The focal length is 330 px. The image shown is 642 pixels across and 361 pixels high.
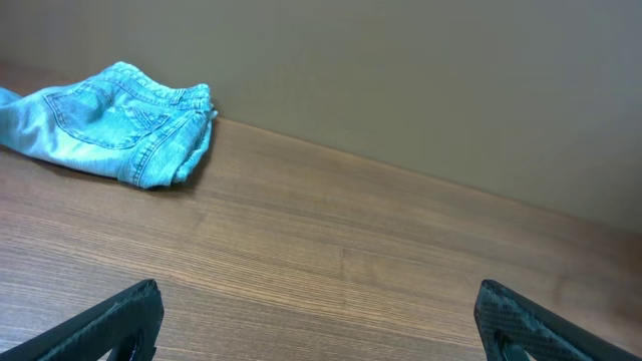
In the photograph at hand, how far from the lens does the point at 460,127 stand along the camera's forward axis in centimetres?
59.4

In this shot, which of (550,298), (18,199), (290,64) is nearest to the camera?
(18,199)

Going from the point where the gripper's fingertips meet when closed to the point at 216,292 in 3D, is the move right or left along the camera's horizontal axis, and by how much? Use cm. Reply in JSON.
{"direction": "left", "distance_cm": 9.2}

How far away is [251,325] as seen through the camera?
0.269 meters

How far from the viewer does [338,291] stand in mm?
329

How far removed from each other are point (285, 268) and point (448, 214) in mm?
324

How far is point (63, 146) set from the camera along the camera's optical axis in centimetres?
34.7

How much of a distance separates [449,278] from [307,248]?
0.182 metres

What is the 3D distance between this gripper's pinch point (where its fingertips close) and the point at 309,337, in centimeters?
20.6

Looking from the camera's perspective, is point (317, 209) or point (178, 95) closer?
point (317, 209)

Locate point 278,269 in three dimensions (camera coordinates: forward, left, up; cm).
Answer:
(33.0, 4.4, -8.9)

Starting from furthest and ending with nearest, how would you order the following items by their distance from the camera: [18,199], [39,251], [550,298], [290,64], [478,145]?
[478,145]
[290,64]
[550,298]
[18,199]
[39,251]

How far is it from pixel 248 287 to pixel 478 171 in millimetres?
525

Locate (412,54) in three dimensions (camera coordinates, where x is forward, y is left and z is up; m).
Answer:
(0.528, -0.148, 0.206)

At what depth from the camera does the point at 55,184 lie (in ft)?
1.099

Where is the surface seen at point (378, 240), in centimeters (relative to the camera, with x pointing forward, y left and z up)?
(42.2, -7.3, -7.6)

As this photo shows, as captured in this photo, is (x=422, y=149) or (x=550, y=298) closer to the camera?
(x=550, y=298)

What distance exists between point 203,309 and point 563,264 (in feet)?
1.775

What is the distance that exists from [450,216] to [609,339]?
24.1 centimetres

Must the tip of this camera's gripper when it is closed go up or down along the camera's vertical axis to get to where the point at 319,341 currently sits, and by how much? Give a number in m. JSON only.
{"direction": "down", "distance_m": 0.102}

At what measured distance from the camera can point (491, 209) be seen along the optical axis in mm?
609

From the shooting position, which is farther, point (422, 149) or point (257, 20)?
point (422, 149)

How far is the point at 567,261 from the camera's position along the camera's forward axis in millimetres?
527

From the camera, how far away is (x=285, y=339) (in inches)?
10.54

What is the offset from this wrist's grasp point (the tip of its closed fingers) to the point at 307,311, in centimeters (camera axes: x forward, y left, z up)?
(20.2, 1.2, -8.5)

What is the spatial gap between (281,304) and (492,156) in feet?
1.694

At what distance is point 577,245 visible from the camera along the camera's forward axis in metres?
0.590
